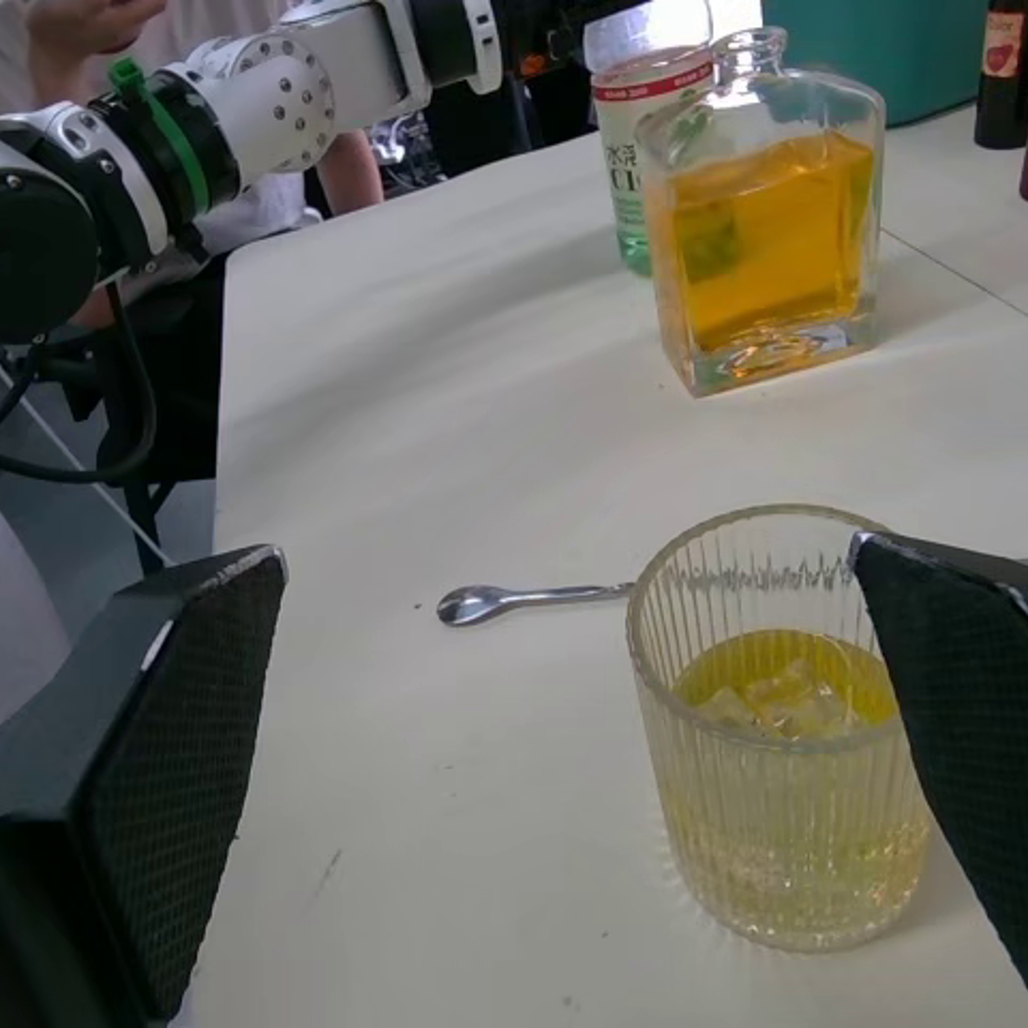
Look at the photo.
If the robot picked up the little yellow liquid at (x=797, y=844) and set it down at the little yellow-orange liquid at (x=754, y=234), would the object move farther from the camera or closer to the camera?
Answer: farther
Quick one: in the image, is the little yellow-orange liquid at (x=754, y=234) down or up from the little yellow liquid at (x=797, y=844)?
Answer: up
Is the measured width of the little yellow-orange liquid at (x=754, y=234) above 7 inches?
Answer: nope
